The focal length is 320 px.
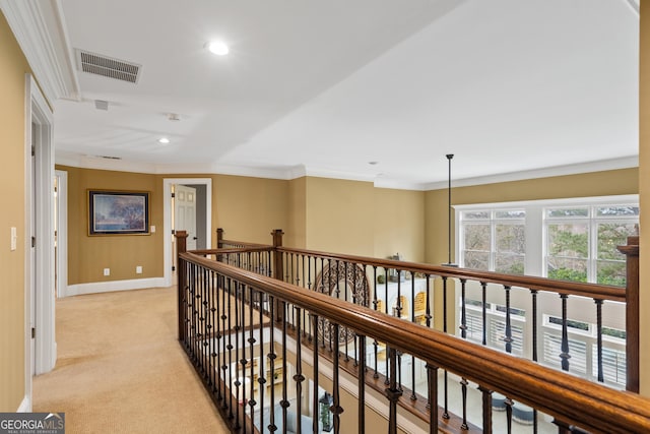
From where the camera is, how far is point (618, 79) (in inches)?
102

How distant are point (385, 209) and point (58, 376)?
270 inches

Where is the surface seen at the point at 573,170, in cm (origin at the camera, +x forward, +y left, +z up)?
(598, -459, 86)

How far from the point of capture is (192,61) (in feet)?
7.54

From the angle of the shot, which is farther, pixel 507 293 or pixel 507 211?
pixel 507 211

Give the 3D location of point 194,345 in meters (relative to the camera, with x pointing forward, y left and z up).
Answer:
(2.82, 1.14, -1.12)

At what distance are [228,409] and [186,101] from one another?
2584 millimetres

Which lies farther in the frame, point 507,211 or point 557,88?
point 507,211

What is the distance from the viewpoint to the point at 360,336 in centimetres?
92

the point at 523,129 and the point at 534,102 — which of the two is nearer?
the point at 534,102

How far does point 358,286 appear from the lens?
6.92 metres

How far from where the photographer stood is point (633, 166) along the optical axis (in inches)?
207

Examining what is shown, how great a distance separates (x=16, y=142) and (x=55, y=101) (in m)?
1.47

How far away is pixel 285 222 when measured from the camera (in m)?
6.95

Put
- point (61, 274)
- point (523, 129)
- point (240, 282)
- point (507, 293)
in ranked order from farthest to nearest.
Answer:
1. point (61, 274)
2. point (523, 129)
3. point (507, 293)
4. point (240, 282)

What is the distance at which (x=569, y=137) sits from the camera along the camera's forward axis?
4207 millimetres

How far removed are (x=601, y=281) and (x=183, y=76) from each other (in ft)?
23.6

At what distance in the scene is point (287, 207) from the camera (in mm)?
6941

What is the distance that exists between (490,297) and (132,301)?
705cm

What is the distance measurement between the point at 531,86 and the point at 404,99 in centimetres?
104

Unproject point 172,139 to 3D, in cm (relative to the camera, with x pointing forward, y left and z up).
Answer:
(436, 206, 104)

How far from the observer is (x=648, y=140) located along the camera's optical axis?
52.6 inches

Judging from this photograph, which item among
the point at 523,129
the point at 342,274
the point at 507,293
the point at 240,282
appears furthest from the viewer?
the point at 342,274
